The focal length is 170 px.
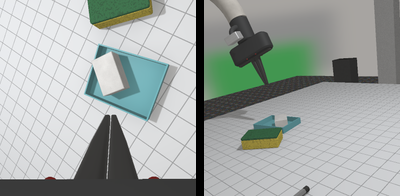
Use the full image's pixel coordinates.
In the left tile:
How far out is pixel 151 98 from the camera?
25.8 centimetres

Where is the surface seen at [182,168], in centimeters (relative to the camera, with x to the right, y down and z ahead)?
(13.0, 10.8, 24.8)

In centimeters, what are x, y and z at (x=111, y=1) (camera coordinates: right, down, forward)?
(2.1, -14.3, 24.5)

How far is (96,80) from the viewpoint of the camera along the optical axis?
11.84 inches

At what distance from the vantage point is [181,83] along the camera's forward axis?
238 millimetres

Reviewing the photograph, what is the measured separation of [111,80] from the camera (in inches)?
10.01

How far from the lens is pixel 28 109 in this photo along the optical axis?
38.9 centimetres

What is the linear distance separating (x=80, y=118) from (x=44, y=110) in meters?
0.088

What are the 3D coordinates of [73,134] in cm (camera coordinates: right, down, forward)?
(-4.8, 7.3, 33.9)

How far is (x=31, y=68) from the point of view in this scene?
376 mm

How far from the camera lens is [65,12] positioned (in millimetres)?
323

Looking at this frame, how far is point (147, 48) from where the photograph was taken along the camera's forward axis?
10.11 inches

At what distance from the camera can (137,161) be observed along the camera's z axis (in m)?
0.280

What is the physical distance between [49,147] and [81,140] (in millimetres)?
85
